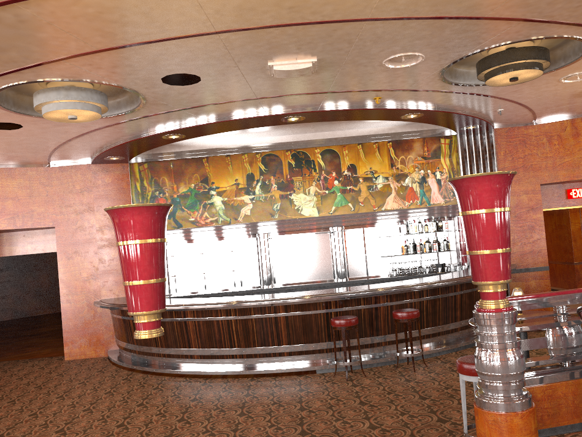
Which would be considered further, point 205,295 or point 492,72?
point 205,295

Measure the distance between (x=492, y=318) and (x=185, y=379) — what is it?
5.48 m

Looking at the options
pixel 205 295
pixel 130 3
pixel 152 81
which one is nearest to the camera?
pixel 130 3

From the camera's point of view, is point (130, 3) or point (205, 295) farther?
point (205, 295)

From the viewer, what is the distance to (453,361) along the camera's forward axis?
716cm

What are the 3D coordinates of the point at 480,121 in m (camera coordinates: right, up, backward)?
(3.22, 1.65, -9.24)

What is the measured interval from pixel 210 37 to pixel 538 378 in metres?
3.73

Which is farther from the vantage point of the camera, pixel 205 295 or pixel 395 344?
pixel 205 295

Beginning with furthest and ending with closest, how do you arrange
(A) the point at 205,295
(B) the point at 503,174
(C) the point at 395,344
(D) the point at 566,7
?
(A) the point at 205,295 → (C) the point at 395,344 → (D) the point at 566,7 → (B) the point at 503,174

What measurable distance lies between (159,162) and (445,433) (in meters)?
7.51

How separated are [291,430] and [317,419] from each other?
1.16 feet

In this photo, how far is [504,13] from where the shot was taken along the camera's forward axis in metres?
4.83

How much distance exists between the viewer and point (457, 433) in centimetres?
459

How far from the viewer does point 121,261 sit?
3.09 m

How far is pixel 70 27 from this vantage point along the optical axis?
4386mm

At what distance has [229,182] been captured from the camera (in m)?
10.4

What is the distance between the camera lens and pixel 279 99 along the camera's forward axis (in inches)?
276

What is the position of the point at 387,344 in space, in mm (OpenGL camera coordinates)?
(1342, -1737, -7490)

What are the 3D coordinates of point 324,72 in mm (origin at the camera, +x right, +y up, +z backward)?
(375, 1623, -6064)

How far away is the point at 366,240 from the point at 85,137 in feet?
17.5

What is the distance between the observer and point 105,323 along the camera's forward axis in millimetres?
9975

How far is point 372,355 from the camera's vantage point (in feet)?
24.5

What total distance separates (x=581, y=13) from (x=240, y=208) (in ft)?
21.9
